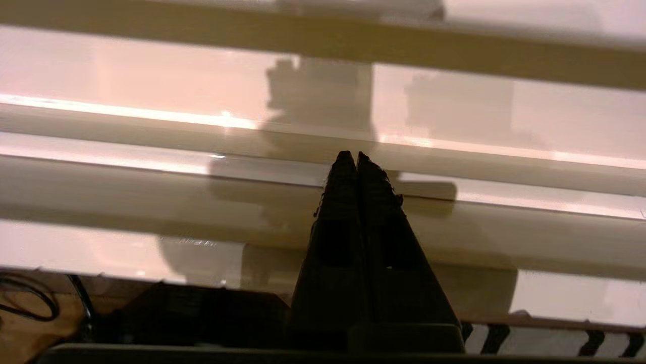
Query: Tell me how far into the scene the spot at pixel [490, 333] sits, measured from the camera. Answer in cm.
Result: 62.0 centimetres
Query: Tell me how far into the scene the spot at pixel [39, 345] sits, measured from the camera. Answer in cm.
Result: 65.7 centimetres
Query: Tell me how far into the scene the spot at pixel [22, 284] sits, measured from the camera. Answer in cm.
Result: 62.3 centimetres
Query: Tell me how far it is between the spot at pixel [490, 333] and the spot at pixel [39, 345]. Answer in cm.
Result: 89.8 centimetres
